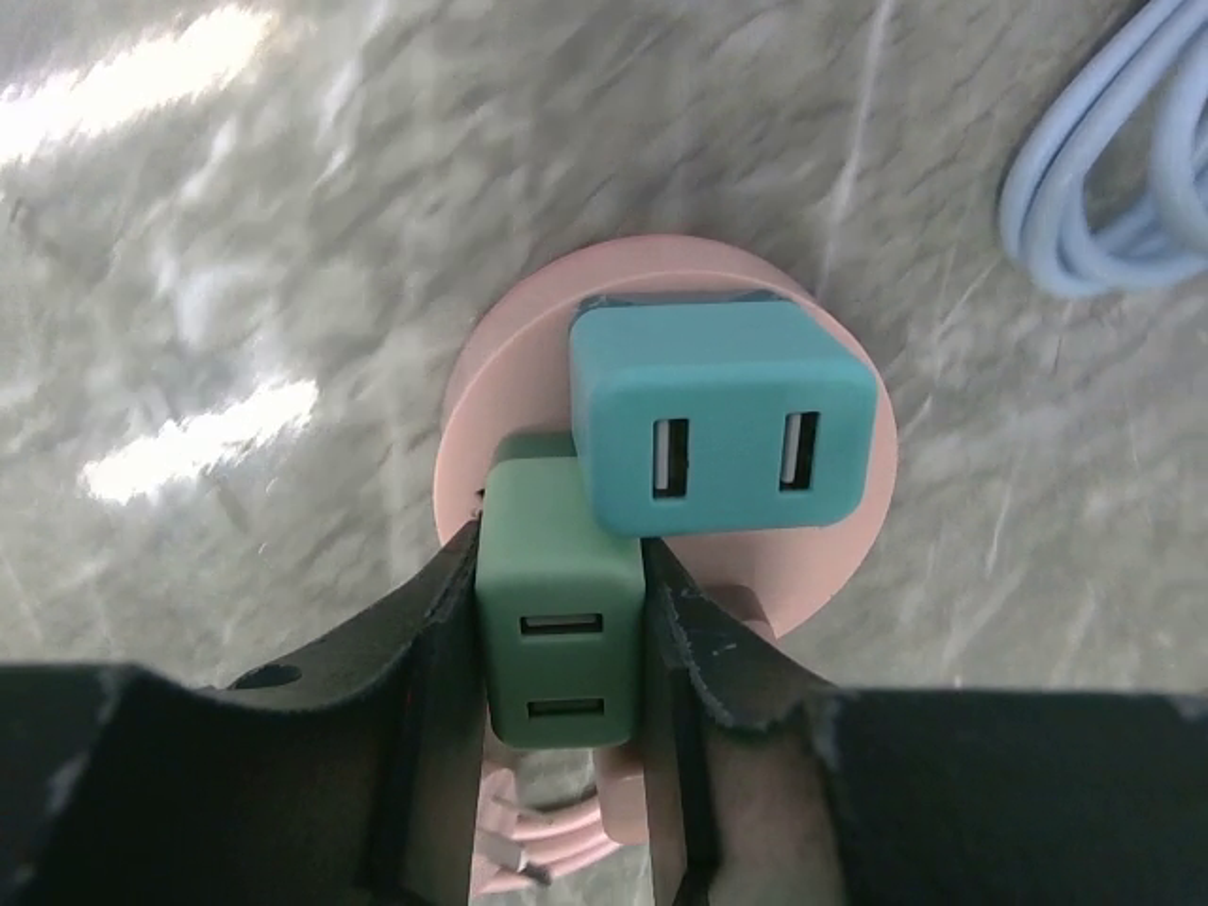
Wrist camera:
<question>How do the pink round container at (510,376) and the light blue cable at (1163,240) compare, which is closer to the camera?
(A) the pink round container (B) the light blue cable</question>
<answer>A</answer>
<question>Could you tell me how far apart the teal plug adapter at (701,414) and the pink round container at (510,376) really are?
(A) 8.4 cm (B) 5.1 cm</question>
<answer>B</answer>
